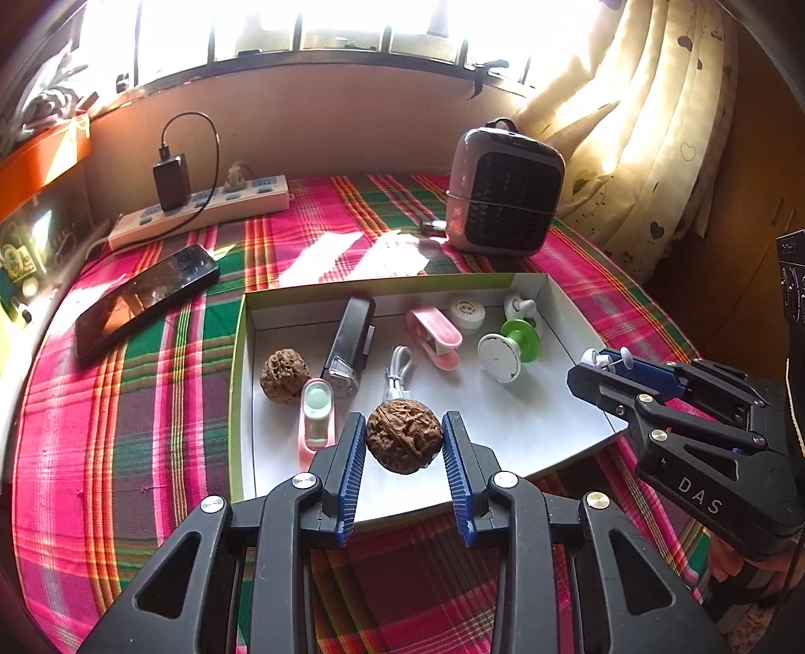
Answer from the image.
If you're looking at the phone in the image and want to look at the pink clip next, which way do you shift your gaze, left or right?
Right
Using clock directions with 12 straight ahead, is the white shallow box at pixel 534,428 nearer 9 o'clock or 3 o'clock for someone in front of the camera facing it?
9 o'clock
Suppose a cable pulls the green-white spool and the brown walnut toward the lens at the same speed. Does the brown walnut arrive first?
Yes
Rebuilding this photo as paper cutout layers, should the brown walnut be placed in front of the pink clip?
Yes
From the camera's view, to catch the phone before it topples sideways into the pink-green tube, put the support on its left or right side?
Right
